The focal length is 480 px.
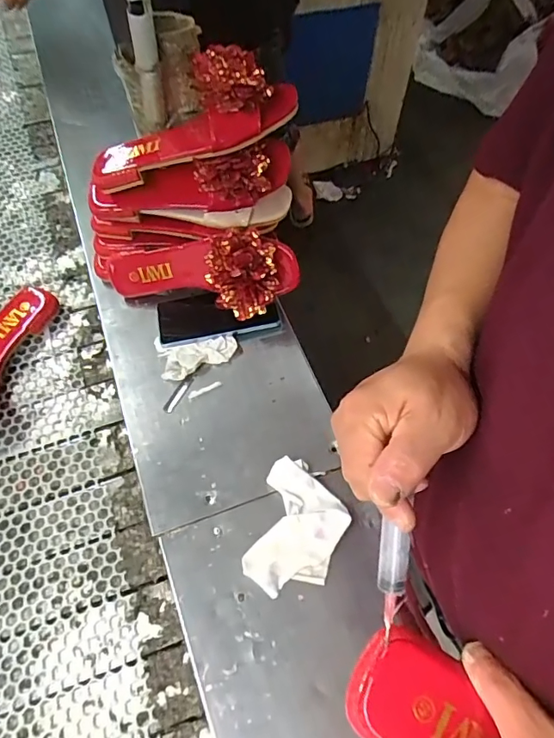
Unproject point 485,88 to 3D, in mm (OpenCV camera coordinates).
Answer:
(869, -1170, 1982)

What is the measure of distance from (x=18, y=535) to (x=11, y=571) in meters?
0.038

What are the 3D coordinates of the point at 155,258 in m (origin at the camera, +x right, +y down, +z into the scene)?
(-0.161, -0.146, 0.629)

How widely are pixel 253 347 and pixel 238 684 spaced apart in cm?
38.1

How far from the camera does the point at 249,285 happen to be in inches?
22.69

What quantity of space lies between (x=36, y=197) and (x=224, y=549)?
2.194 ft

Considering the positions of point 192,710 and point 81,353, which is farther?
point 81,353

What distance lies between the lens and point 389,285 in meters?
1.854

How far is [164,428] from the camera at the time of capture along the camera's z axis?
577 millimetres

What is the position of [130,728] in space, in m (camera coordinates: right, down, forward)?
(-0.140, 0.345, 0.455)

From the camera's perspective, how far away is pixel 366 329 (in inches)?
70.81

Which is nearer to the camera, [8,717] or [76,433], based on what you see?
[8,717]

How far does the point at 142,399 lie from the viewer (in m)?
0.595

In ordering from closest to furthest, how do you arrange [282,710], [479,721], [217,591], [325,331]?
[479,721]
[282,710]
[217,591]
[325,331]

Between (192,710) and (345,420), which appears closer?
(345,420)

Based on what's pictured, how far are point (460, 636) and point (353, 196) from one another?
182.9cm

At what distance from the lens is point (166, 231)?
633 millimetres

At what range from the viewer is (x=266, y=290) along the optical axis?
59.4 centimetres

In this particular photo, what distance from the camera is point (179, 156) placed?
53.9 cm

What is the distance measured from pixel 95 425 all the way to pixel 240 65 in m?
0.451

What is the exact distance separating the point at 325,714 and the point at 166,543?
0.727 feet

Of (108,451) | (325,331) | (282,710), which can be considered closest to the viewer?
(282,710)

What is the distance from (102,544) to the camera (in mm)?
536
